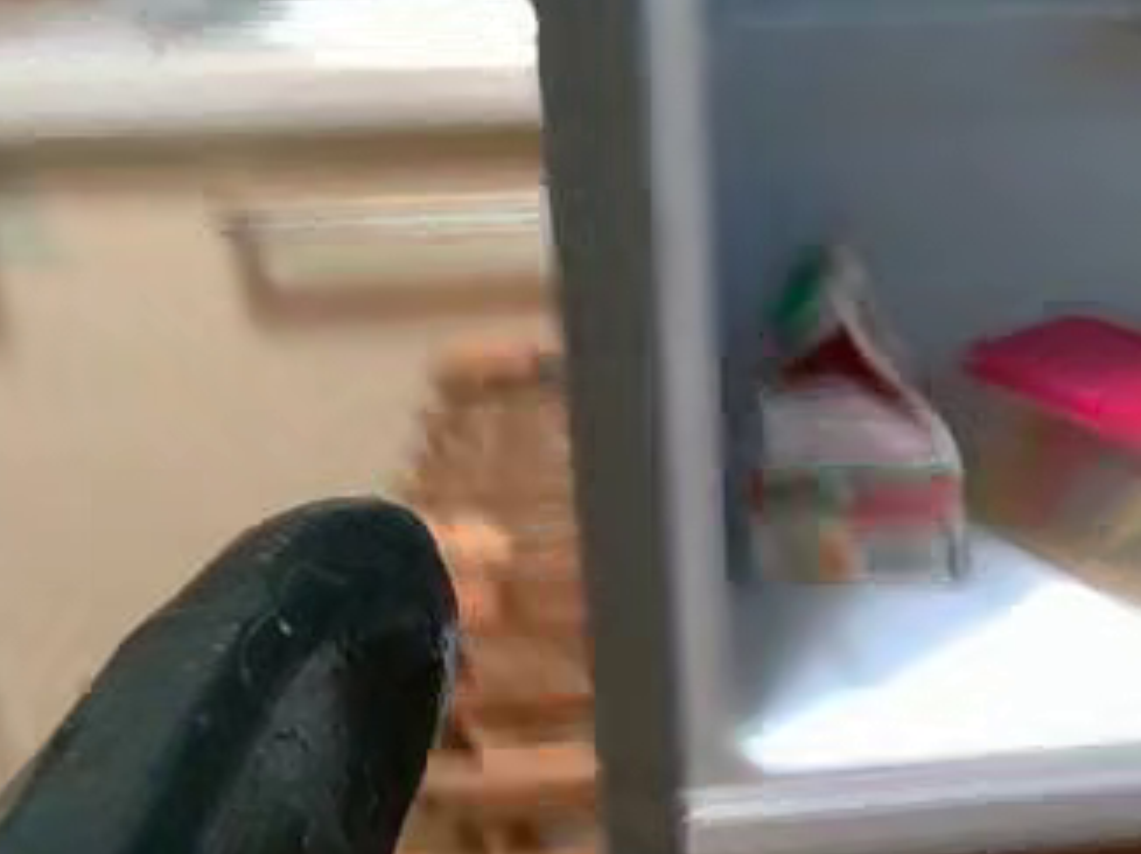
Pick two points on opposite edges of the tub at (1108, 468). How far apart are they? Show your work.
Actual size ≈ 9.0 cm
Opposite edges: (1088, 580), (1134, 329)
Apparent size = √((1134 - 1088)² + (580 - 329)²) = 255 px
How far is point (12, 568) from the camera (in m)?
0.826
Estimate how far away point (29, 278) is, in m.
0.760
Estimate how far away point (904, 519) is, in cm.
46.7
